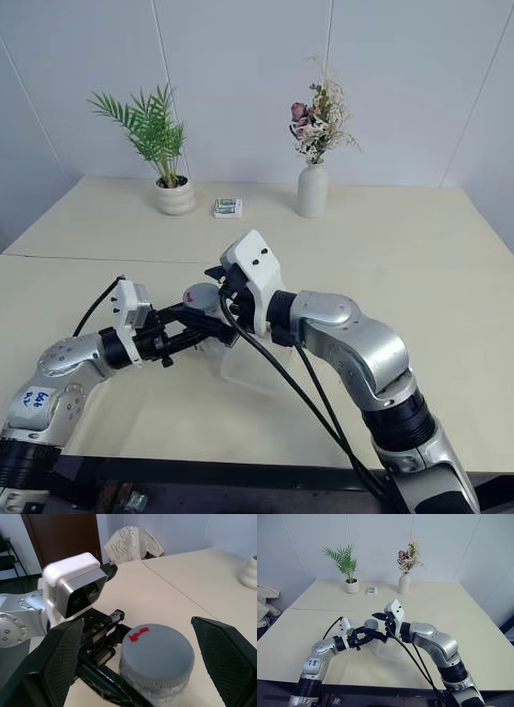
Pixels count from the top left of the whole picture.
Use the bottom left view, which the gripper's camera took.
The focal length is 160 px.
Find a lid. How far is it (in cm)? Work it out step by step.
Location: (157, 654)
Edges: (121, 652), (194, 660)
Size in pixels = √((194 − 121)² + (660 − 652)²) = 73 px
True size ≈ 4.7 cm
Distance = focal length × true size / size in pixels = 160 × 4.7 / 73 = 10.3 cm
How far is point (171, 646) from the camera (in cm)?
10.8
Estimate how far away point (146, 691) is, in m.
0.097
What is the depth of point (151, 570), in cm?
57.8
